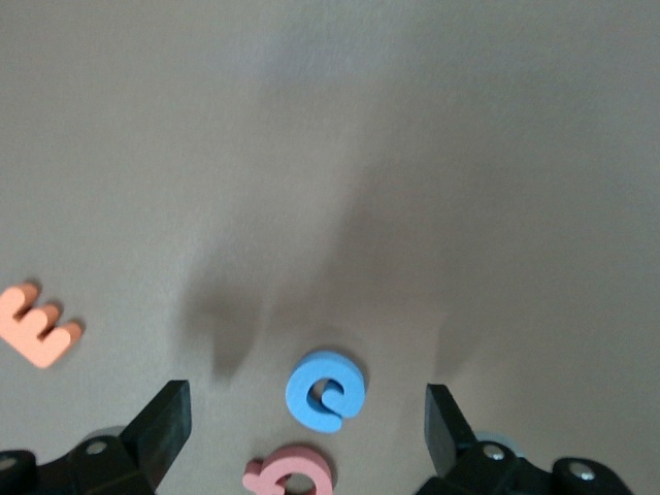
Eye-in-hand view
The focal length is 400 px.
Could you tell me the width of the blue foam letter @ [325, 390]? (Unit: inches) Looks like 1.3 inches.
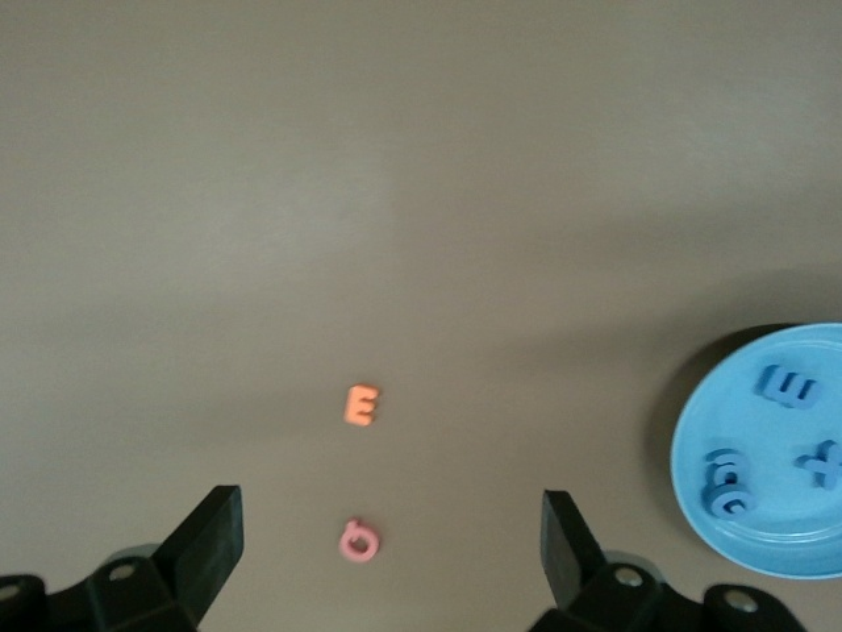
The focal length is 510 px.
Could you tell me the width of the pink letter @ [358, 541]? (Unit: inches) Looks like 1.3 inches.
